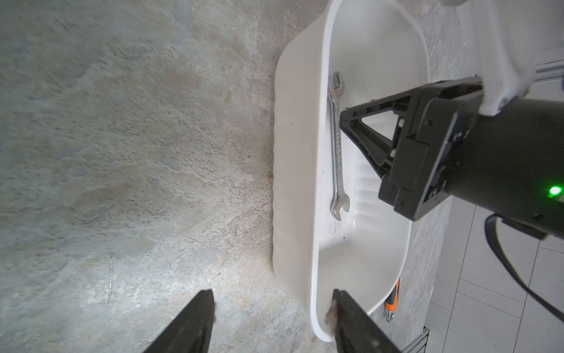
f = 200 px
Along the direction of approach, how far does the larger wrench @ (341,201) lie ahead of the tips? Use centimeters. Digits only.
13.1
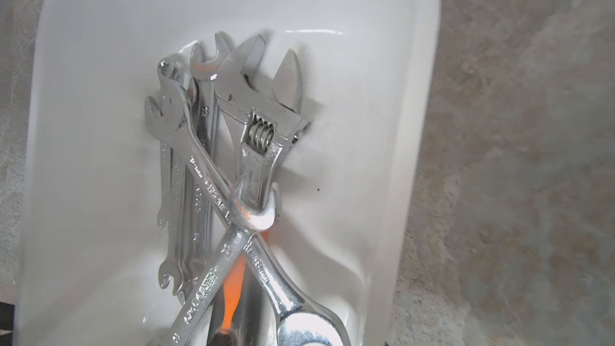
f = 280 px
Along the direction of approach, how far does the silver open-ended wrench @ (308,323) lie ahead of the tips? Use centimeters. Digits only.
2.7
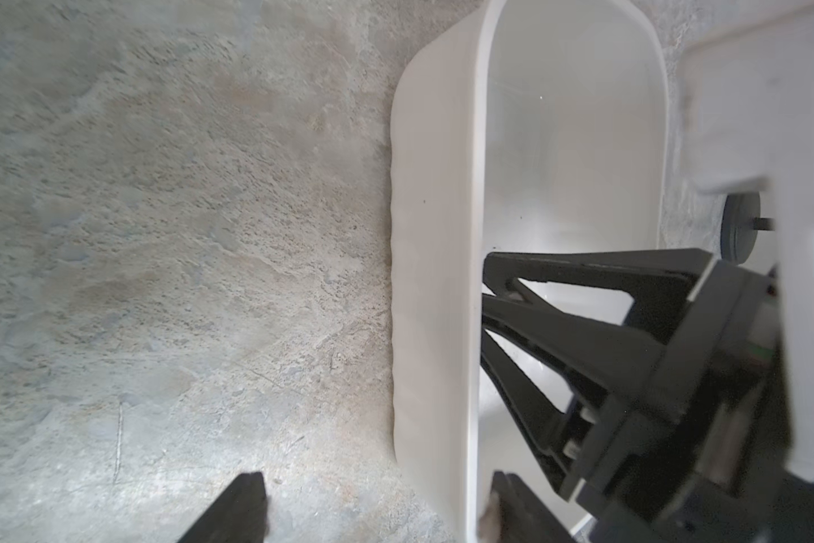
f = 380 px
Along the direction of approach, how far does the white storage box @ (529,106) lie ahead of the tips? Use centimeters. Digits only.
17.7
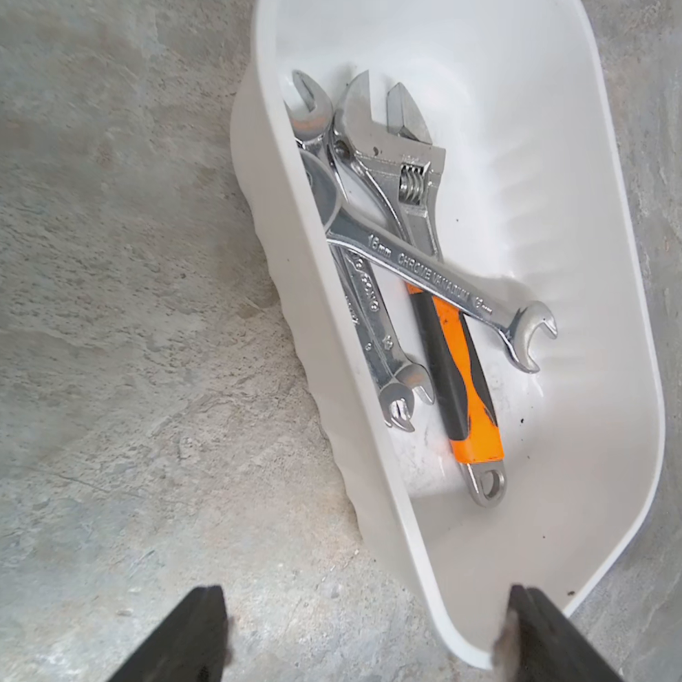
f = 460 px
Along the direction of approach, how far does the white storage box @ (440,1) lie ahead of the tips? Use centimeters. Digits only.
16.1
